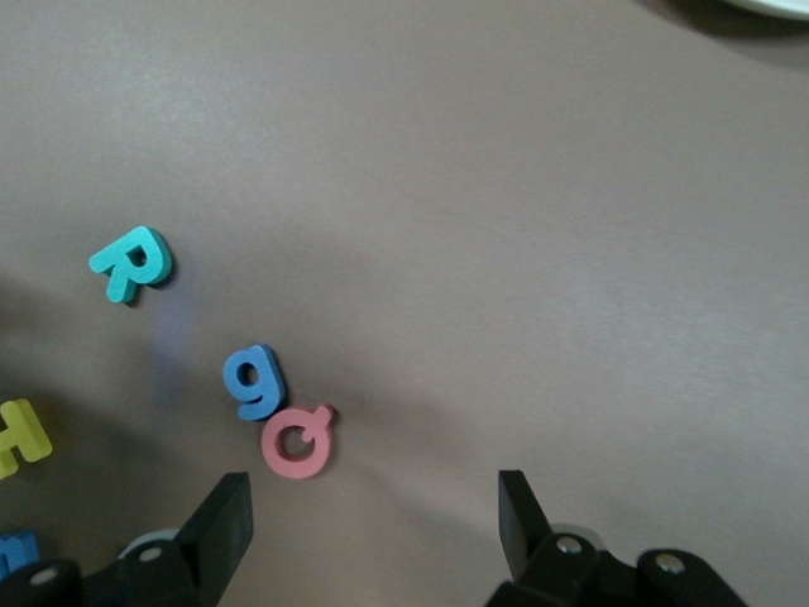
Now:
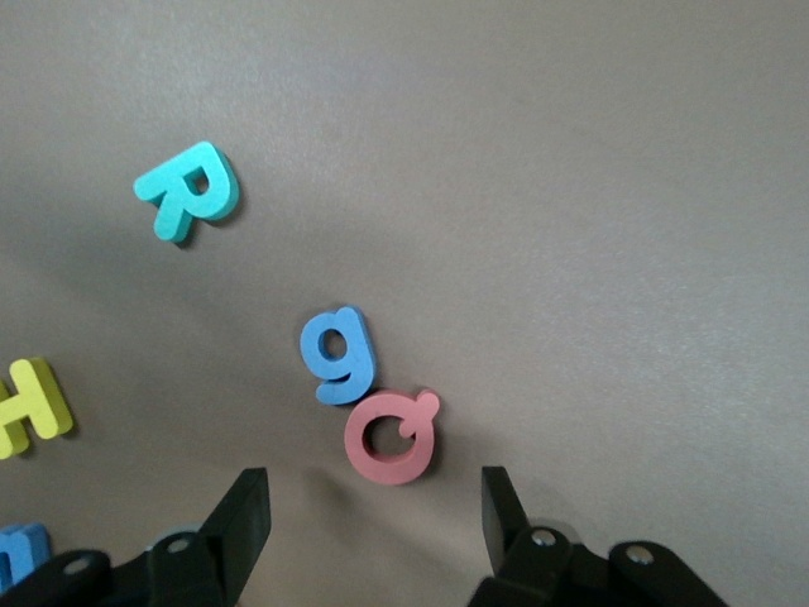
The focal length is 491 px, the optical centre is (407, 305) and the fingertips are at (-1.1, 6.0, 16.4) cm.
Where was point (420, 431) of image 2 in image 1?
[318, 435]
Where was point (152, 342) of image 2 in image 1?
[111, 381]
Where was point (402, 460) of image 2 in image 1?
[307, 459]
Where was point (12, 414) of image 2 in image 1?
[3, 444]
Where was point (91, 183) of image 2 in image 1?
[57, 260]
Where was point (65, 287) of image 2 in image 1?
[40, 342]
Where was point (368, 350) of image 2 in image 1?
[274, 377]
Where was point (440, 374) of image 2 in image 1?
[335, 388]
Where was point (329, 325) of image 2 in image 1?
[244, 360]
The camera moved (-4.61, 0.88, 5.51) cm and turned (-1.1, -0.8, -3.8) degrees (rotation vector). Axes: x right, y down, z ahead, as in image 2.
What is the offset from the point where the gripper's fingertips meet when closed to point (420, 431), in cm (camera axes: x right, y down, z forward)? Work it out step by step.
Same point in image 1: (318, 435)
Lens distortion: small
Without the rotation = (318, 435) rotated by (1.1, 0.8, 3.8) degrees = (317, 419)
Parallax in x = 317 - 420 = -103 px
Pixels from centre = 317 - 407 = -90 px
Depth = (focal length × move right - pixels from centre × move ahead) / parallax = (491 × (-4.61) - (-90) × 5.51) / (-103) = (-2263.51 - (-495.9)) / (-103) = -1767.61 / (-103) = 17.2 cm
Right of the camera = (x - centre x) × depth / focal length = (420 - 407) × 17.2 / 491 = 0.5 cm
Down from the camera = (y - centre y) × depth / focal length = (431 - 305) × 17.2 / 491 = 4.4 cm
From the fingertips = (right, down, depth) - fingertips = (0.5, 4.4, 17.2) - (-1.1, 6.0, 16.4) = (1.6, -1.6, 0.8) cm
Would the fingertips close on that exact spot? maybe
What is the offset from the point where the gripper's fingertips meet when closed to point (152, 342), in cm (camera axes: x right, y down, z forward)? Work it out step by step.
Same point in image 1: (111, 381)
Lens distortion: small
Without the rotation = (111, 381) rotated by (1.1, 0.8, 3.8) degrees = (117, 351)
Parallax in x = 117 - 152 = -35 px
Pixels from centre = 117 - 407 = -290 px
Depth = (focal length × move right - pixels from centre × move ahead) / parallax = (491 × (-4.61) - (-290) × 5.51) / (-35) = (-2263.51 - (-1597.9)) / (-35) = -665.61 / (-35) = 19.0 cm
Right of the camera = (x - centre x) × depth / focal length = (152 - 407) × 19.0 / 491 = -9.9 cm
Down from the camera = (y - centre y) × depth / focal length = (342 - 305) × 19.0 / 491 = 1.4 cm
From the fingertips = (right, down, depth) - fingertips = (-9.9, 1.4, 19.0) - (-1.1, 6.0, 16.4) = (-8.8, -4.6, 2.6) cm
Would the fingertips close on that exact spot? no
